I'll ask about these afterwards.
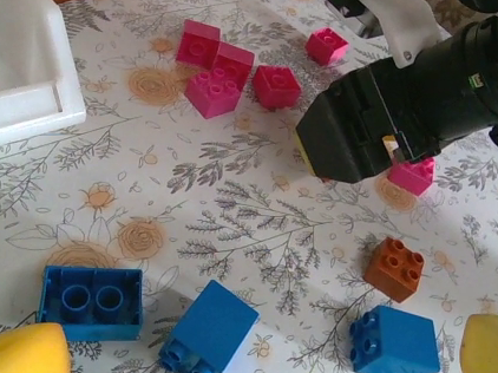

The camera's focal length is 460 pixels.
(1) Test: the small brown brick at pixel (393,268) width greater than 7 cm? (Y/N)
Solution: N
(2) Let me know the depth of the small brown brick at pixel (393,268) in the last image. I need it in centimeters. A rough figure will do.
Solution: 31
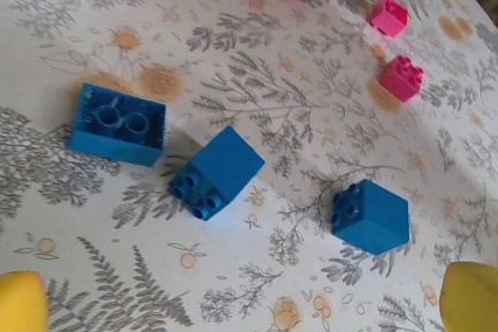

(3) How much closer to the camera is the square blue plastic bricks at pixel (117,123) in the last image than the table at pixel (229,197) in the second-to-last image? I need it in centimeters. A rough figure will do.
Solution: 8
